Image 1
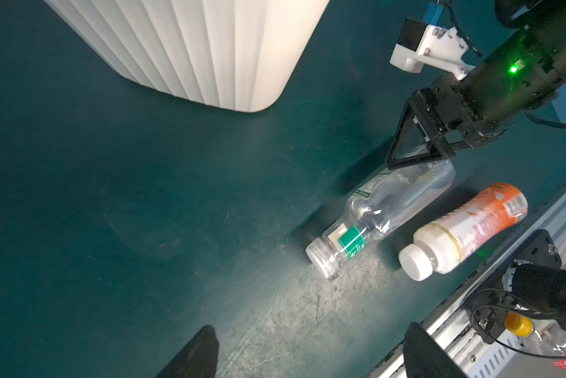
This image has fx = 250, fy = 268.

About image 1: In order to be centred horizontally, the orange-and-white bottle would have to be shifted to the left.
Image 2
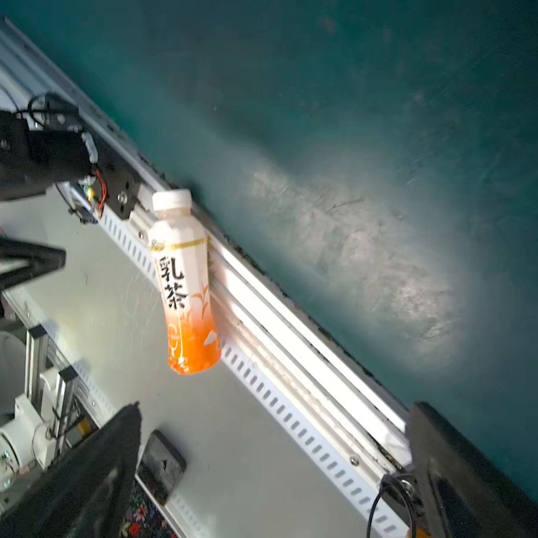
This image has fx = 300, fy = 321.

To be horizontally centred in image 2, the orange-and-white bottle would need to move right.
